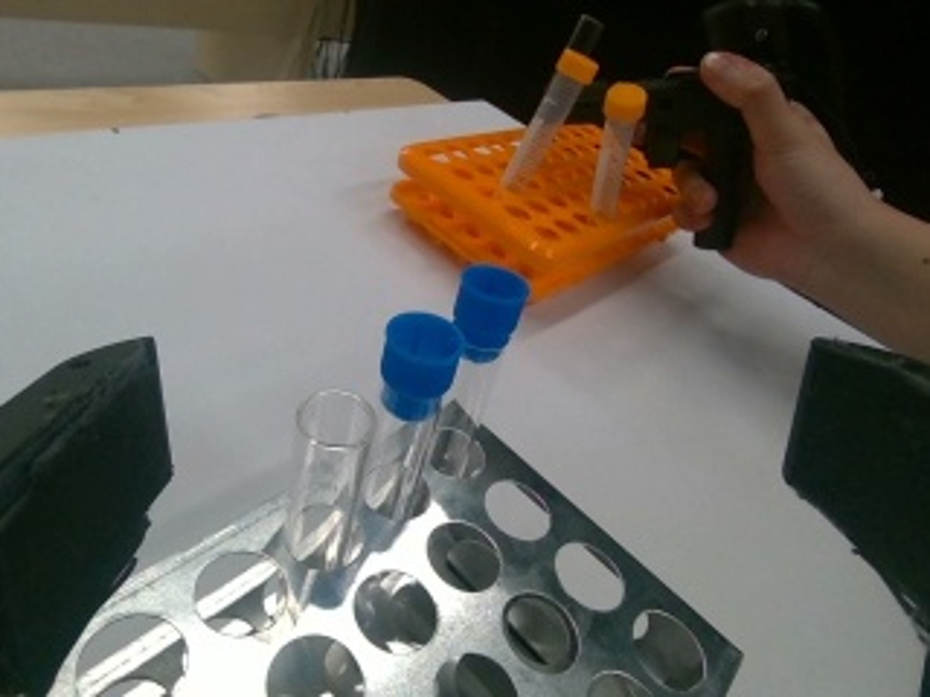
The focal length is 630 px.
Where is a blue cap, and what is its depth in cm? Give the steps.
Location: (425, 341)
Endpoints: (411, 420), (428, 314)
Size in the image = sqrt((428 - 411)^2 + (420 - 314)^2) = 107 px
True size ≈ 2.2 cm
Depth = focal length * true size / size in the image = 630 * 2.2 / 107 = 13.0 cm
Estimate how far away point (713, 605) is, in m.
0.257
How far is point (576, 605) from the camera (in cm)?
15.0
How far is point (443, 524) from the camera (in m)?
0.156
